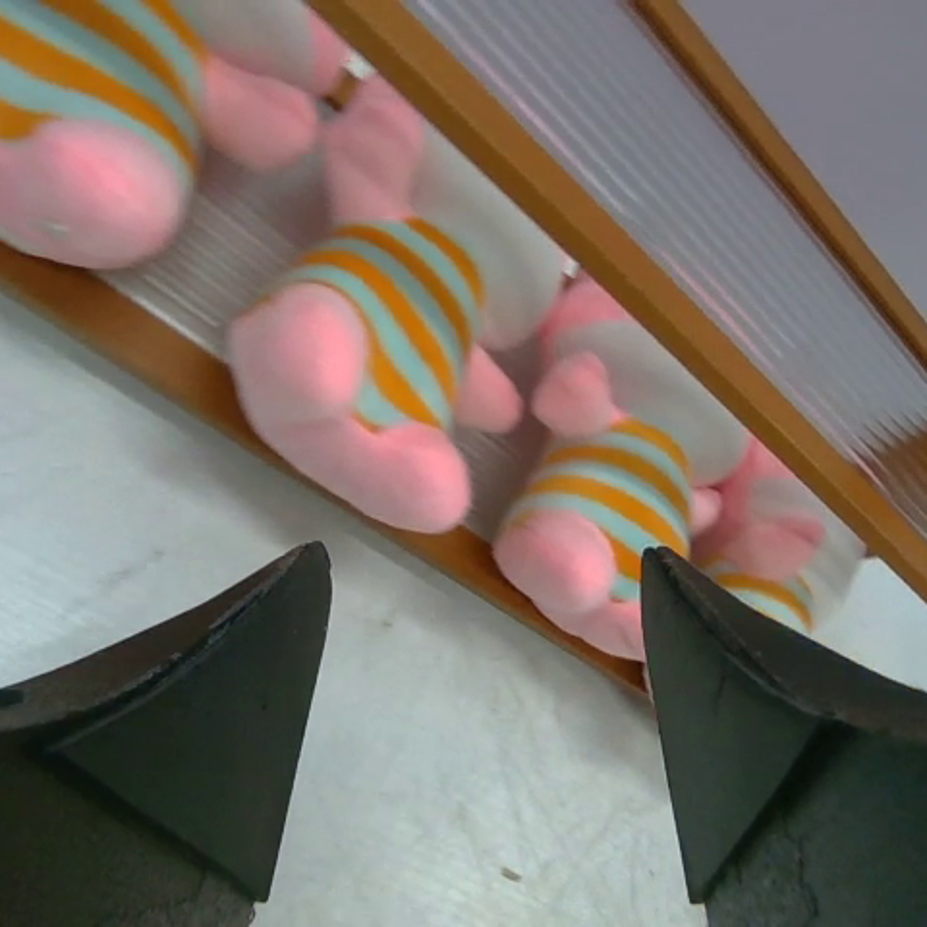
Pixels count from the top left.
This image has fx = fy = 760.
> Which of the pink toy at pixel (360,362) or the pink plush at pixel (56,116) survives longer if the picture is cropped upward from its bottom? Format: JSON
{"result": "the pink plush"}
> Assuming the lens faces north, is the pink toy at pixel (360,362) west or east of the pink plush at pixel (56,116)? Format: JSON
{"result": "east"}
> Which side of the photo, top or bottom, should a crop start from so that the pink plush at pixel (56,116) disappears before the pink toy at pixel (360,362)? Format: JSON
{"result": "top"}
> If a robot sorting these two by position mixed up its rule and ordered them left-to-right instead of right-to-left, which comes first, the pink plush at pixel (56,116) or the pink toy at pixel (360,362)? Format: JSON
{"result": "the pink plush"}
